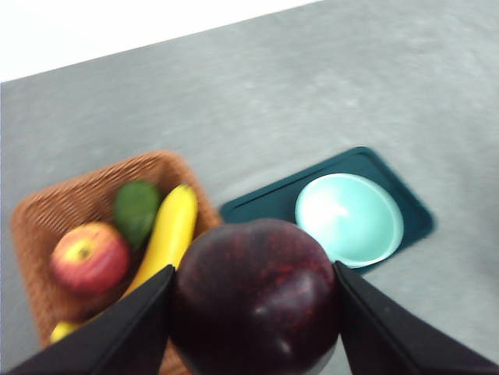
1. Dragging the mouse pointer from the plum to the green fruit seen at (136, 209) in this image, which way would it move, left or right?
left
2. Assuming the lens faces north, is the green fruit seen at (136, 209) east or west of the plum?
west
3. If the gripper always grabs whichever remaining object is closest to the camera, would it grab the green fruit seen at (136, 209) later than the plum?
yes
